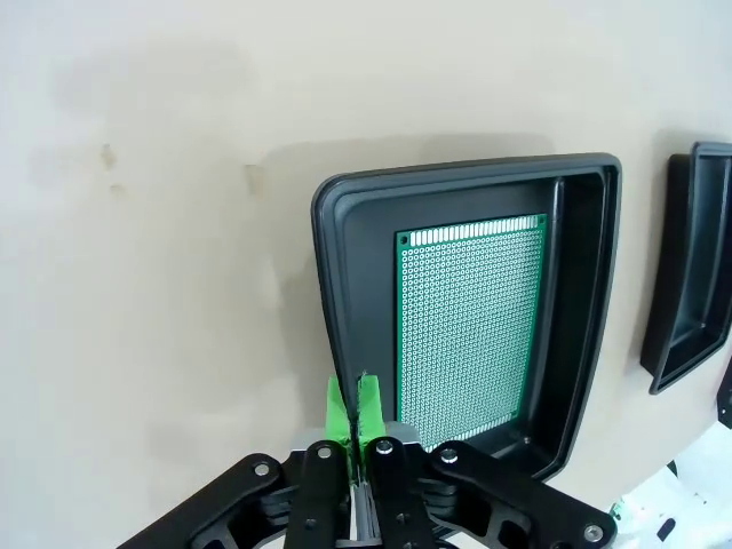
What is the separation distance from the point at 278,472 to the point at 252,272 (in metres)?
0.089

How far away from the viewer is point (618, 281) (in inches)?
9.24

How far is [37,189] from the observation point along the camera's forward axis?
12.2 centimetres

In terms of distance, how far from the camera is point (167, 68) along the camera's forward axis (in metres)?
0.124

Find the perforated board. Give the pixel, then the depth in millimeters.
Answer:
(469, 325), 170 millimeters

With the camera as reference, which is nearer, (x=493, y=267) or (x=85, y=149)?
(x=85, y=149)

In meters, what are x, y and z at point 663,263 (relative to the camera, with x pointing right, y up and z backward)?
(0.209, 0.012, -0.238)

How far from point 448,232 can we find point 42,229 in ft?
0.527

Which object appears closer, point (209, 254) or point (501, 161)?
point (501, 161)

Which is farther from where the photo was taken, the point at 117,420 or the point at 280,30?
the point at 117,420

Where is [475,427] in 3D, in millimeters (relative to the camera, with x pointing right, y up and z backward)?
(55, -74, -195)

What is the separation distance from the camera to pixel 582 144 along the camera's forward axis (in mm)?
190

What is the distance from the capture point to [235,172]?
5.76 inches

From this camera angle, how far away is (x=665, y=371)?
265 mm

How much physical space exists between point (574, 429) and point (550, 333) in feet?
0.190

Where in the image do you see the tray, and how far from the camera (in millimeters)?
(458, 174), 124 millimeters

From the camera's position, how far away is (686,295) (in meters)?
0.271

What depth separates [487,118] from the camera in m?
0.169

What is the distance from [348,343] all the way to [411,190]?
0.050m
